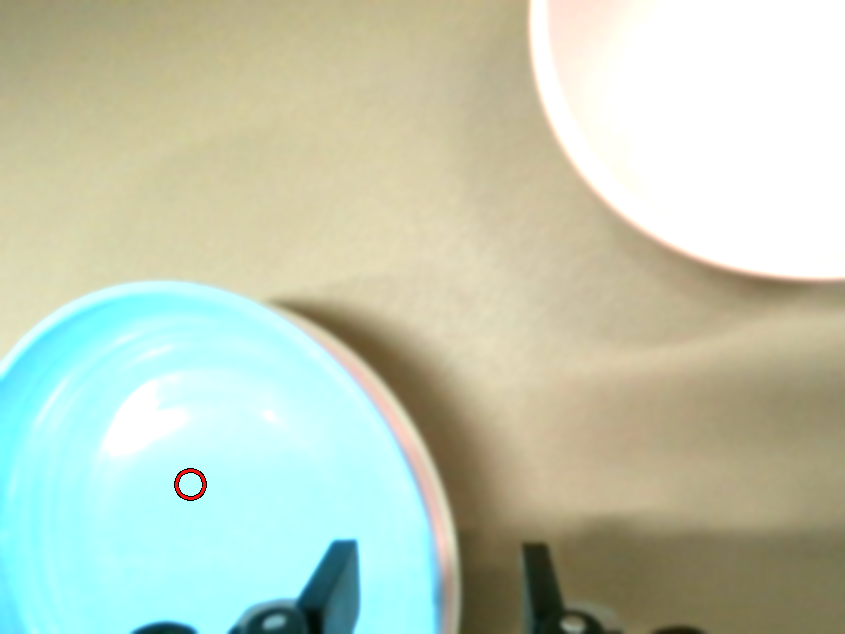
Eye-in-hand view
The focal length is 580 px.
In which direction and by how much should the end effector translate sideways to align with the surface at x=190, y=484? left by 10.1 centimeters
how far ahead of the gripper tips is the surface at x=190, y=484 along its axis 6.2 centimeters
